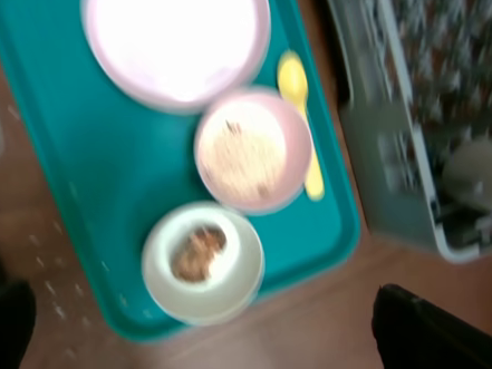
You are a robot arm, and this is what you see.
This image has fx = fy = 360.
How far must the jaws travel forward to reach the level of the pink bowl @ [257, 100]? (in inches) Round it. roughly 11 in
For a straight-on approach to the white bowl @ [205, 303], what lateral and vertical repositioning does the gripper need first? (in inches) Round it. right 0 in, down 9 in
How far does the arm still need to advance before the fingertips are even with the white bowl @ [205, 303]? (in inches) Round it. roughly 8 in
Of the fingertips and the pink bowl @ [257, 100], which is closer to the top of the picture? the pink bowl @ [257, 100]
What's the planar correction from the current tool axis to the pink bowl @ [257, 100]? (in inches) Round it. right 2 in, down 1 in
